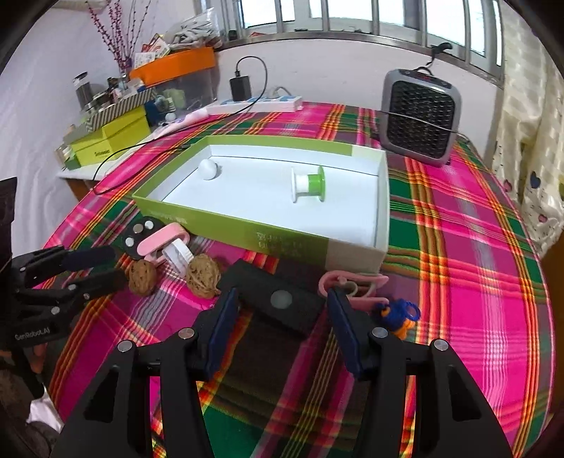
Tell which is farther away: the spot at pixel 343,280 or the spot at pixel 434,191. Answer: Farther: the spot at pixel 434,191
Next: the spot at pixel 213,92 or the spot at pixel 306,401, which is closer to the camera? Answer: The spot at pixel 306,401 is closest.
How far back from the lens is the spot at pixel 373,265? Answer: About 133mm from the camera.
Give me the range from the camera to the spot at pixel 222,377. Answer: About 110mm.
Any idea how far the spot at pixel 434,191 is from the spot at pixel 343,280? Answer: Approximately 187mm.
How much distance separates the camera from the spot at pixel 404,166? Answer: Roughly 251mm from the viewpoint.
